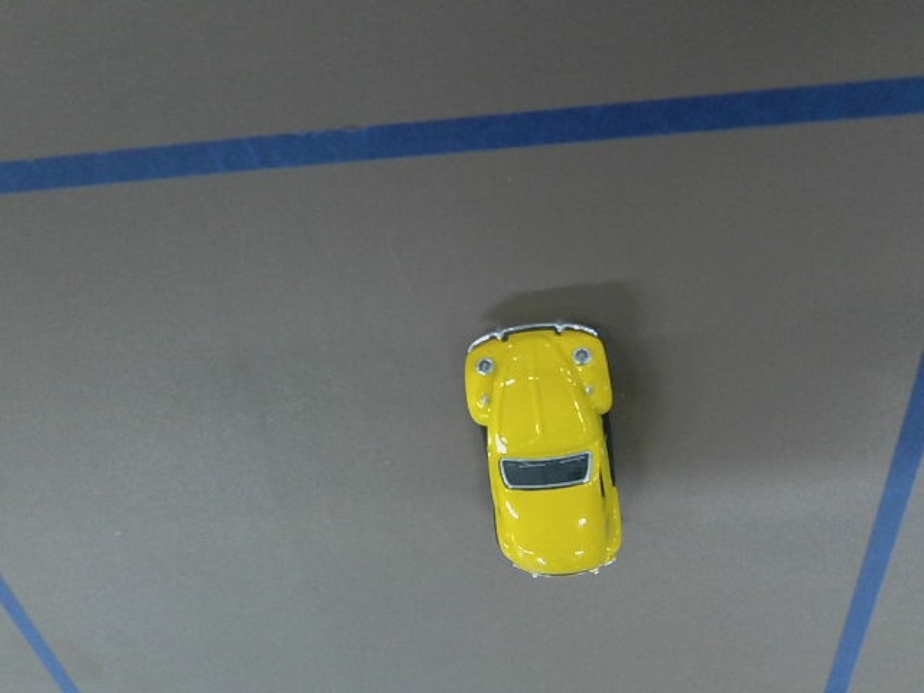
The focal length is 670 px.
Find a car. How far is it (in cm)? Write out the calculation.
Position in the image: (537, 378)
Opposite edges: (534, 323), (551, 575)
Apparent size = sqrt((551 - 534)^2 + (575 - 323)^2) = 253 px
Physical size: about 8.8 cm
Distance from the camera = focal length * physical size / apparent size = 670 * 8.8 / 253 = 23.3 cm
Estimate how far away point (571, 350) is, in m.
0.218
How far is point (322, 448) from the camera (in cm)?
26.3
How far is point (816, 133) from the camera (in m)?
0.193
